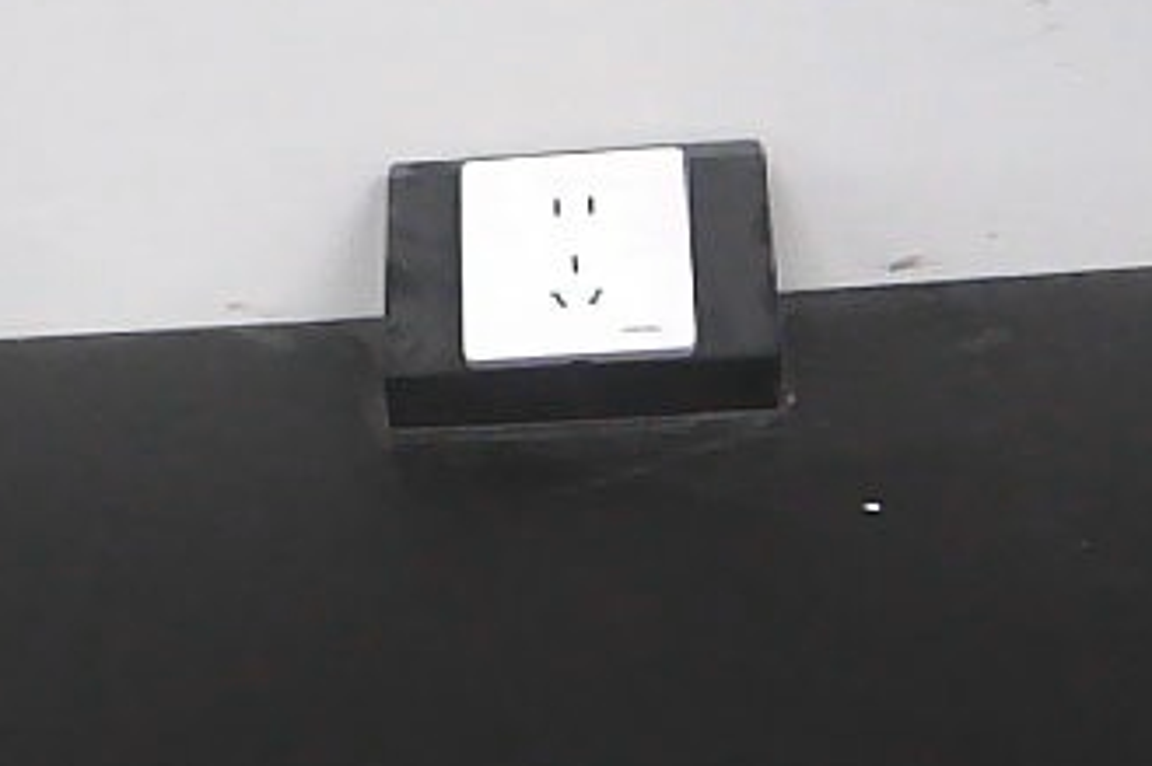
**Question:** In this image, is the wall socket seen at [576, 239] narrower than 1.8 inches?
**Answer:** No.

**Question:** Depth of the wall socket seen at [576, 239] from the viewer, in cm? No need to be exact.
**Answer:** 65 centimetres.

